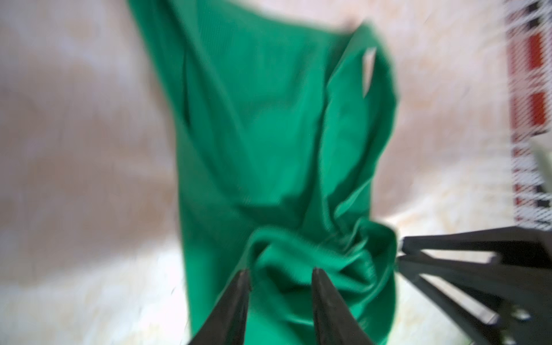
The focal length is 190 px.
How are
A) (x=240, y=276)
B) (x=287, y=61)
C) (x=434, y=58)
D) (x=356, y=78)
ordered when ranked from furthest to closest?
(x=434, y=58) > (x=356, y=78) > (x=287, y=61) > (x=240, y=276)

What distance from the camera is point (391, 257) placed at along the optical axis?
0.160 meters

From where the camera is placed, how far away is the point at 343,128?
18.2 cm

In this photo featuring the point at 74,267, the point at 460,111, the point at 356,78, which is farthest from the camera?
the point at 460,111

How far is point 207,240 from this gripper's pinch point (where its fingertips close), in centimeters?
6.4

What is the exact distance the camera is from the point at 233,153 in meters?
0.133

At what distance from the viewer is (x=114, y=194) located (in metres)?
0.117

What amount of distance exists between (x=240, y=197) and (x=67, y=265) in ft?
0.332

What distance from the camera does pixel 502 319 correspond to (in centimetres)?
11.9

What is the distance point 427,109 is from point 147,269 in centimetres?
35.5

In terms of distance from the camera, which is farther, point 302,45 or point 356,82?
point 356,82

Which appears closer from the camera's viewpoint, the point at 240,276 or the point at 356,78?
the point at 240,276

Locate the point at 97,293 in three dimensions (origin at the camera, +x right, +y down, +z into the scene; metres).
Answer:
(-0.108, 0.068, 0.114)

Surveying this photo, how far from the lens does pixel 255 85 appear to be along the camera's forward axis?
14.4cm

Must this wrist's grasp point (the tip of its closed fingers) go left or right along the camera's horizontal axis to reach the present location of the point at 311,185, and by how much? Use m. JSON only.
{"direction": "right", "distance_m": 0.028}

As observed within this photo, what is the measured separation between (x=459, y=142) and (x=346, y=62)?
27.7 centimetres

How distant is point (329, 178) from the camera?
17.3cm

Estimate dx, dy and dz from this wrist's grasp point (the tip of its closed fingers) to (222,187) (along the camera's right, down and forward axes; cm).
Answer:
(-3.9, -4.0, 4.1)

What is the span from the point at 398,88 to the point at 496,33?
1.183ft

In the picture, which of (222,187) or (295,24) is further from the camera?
(295,24)

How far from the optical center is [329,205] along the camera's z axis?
168mm

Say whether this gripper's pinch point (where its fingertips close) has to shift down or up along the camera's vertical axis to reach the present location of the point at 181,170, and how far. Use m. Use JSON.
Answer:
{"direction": "up", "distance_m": 0.051}

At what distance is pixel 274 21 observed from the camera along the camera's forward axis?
0.156 meters

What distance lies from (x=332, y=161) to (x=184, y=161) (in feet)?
0.398

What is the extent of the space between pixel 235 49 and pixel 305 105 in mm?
65

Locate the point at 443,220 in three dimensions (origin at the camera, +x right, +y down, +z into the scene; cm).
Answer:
(24.6, 7.0, 29.1)

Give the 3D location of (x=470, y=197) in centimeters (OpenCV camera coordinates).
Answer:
(32.8, 4.3, 33.2)
